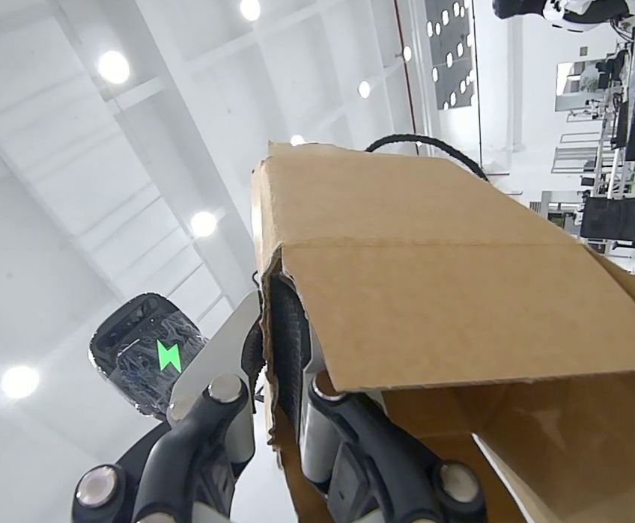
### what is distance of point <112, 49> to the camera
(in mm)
Around 3723mm.

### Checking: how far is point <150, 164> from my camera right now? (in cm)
Around 375.7cm.

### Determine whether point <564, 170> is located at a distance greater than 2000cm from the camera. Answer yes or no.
No.

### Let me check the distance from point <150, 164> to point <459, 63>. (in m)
Around 6.093m.

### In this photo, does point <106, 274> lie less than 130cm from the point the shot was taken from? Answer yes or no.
No.

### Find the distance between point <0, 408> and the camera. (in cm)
Around 280.5cm.

